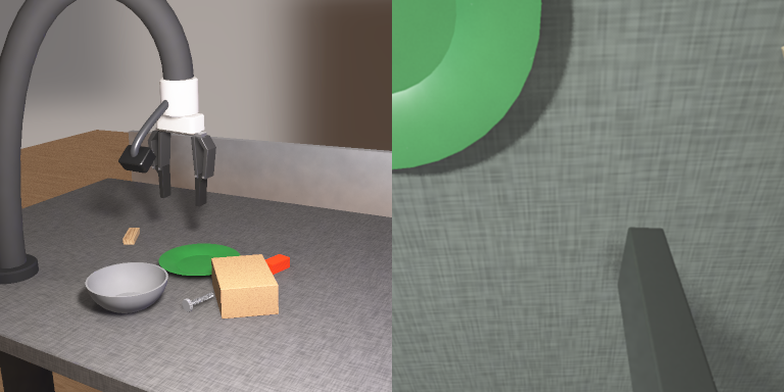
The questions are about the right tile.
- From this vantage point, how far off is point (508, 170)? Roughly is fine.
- 9 inches
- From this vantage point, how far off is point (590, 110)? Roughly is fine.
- 9 inches
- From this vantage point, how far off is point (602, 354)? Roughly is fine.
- 14 inches
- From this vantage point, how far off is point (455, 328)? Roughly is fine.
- 12 inches
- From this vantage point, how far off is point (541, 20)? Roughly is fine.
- 7 inches
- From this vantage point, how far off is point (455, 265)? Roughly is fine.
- 11 inches
